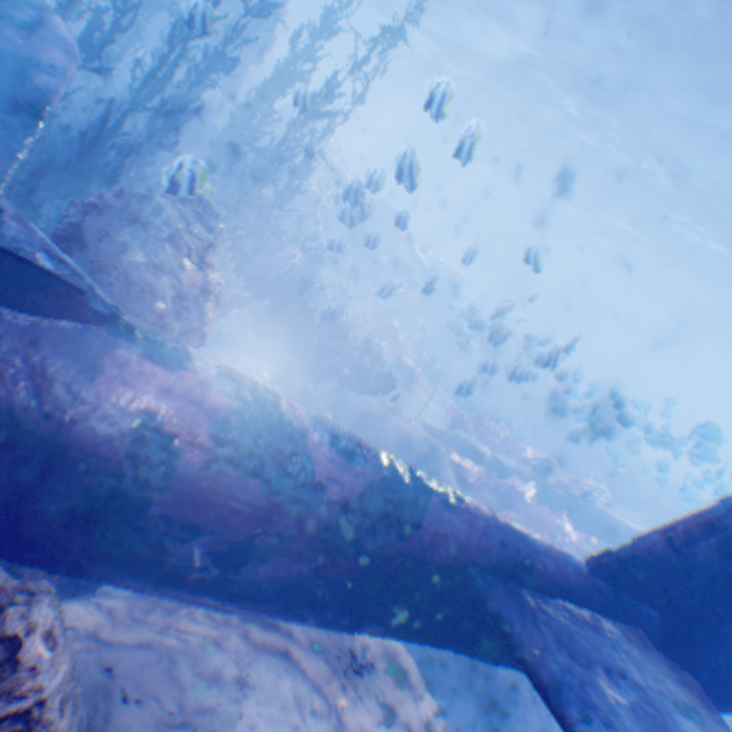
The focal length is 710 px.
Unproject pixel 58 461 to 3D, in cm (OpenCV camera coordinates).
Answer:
(-148, 43, 347)

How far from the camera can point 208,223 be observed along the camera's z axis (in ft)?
18.8

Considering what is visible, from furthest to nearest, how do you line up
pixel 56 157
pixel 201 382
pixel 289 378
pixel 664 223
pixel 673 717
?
pixel 664 223
pixel 289 378
pixel 56 157
pixel 673 717
pixel 201 382

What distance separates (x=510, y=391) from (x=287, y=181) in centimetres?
1763

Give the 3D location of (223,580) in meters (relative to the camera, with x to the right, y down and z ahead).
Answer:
(-0.78, 1.11, 4.07)

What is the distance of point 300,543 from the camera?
4.03 m

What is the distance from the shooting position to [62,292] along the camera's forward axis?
12.5 feet

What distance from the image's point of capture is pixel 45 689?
107 inches

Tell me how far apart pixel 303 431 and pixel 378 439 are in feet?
32.8

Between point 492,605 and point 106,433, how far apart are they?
229cm

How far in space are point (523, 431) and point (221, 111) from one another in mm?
17698

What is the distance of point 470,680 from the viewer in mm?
12368

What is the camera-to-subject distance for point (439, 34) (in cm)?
3312

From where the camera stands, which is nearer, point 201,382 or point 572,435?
point 201,382

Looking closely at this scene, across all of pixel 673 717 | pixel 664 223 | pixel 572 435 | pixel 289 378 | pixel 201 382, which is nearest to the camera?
pixel 201 382

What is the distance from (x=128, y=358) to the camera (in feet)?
11.7

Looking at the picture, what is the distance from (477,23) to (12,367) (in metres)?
29.7

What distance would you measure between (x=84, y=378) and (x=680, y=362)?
83.4 metres

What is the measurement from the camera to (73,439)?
136 inches

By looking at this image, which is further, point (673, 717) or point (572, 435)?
point (572, 435)

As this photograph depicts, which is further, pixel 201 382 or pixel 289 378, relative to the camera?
pixel 289 378

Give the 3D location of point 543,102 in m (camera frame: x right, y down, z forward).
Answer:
(8.37, -12.54, 31.82)

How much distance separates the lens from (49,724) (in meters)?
2.76
